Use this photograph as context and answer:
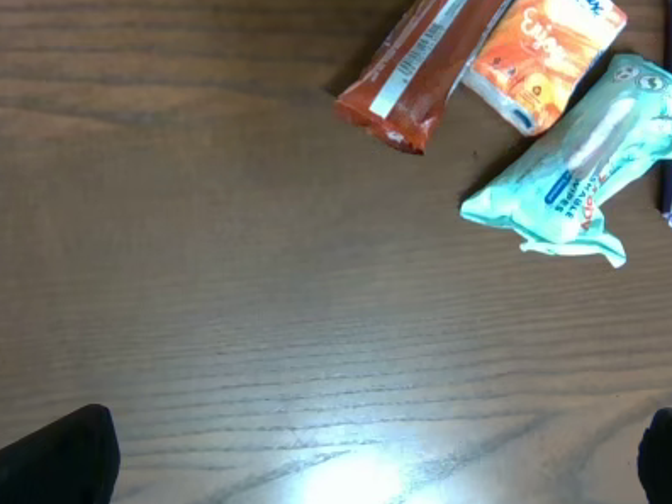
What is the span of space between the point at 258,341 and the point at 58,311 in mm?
99

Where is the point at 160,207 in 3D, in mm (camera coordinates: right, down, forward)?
(-88, -22, 283)

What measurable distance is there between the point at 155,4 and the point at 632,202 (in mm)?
274

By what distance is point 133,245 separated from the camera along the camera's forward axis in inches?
11.13

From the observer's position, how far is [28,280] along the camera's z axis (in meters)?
0.281

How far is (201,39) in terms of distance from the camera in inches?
11.11

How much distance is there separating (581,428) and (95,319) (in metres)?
0.264

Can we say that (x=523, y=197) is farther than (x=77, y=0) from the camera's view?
No

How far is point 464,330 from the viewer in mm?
293

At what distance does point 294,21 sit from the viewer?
0.284 m

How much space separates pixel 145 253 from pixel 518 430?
218 mm

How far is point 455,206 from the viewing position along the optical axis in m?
0.291

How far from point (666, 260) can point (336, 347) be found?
19.1cm

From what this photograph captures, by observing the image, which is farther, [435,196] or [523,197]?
[435,196]

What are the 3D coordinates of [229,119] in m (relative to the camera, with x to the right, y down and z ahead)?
(-0.053, -0.067, 0.284)

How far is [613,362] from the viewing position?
29.8cm

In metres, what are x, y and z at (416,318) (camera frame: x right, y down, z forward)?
(0.043, 0.035, 0.291)

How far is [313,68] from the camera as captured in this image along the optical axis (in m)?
0.285

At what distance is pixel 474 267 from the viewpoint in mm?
293

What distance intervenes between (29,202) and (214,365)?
121 mm
